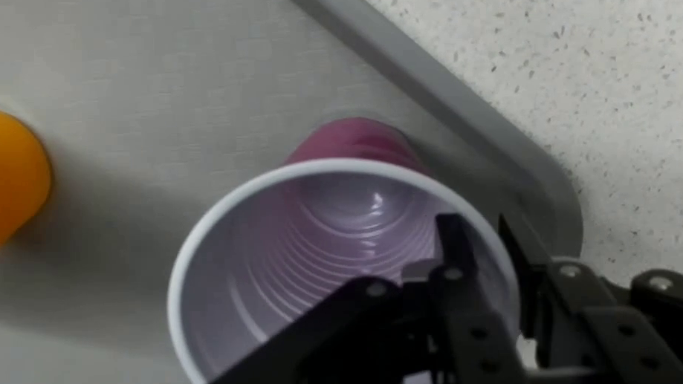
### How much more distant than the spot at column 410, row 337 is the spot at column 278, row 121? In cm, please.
13cm

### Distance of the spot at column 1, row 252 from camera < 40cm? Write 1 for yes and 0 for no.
1

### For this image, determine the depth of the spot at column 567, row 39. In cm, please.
23cm

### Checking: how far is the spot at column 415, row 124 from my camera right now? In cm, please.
24cm

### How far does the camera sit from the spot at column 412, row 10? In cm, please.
23cm

